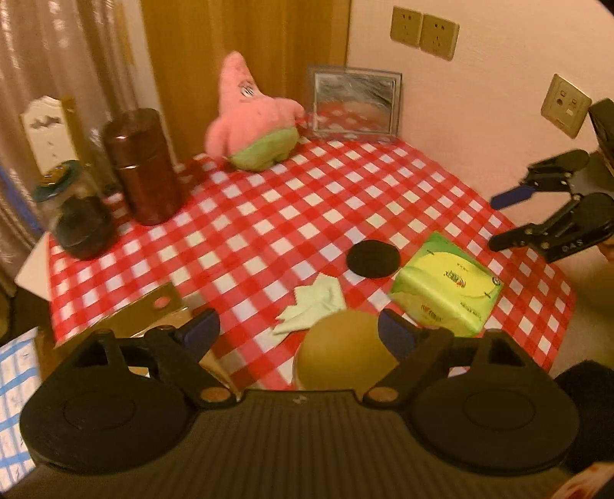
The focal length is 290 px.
The camera depth at the surface at (464, 65) is forty-two centimetres.
The camera depth at the surface at (211, 34) is forty-three centimetres.
The camera depth at the surface at (371, 89) is fifty-six centimetres.
The camera depth at the surface at (160, 207) is forty-seven centimetres.
The camera depth at the surface at (125, 83) is ninety-six centimetres.
The camera depth at the surface at (110, 165) is thirty-eight centimetres.
The z-distance from the camera to the surface at (255, 250) is forty-five centimetres.
The estimated distance from the surface at (464, 65) to the surface at (125, 83) is one hundred twenty-nine centimetres.
